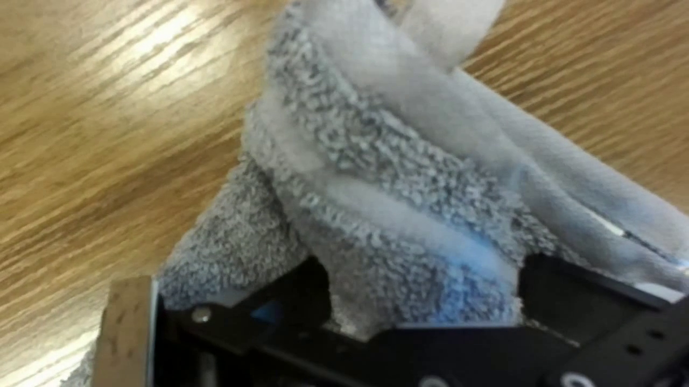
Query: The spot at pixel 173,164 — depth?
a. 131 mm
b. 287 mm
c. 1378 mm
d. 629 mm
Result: a
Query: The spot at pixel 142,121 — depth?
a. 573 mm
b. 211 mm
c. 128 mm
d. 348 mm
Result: c
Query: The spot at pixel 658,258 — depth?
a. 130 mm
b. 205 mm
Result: a
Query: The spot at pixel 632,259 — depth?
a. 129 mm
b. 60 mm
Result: a
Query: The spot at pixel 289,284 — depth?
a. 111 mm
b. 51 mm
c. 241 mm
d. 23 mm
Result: a
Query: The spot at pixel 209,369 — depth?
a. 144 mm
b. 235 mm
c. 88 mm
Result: c
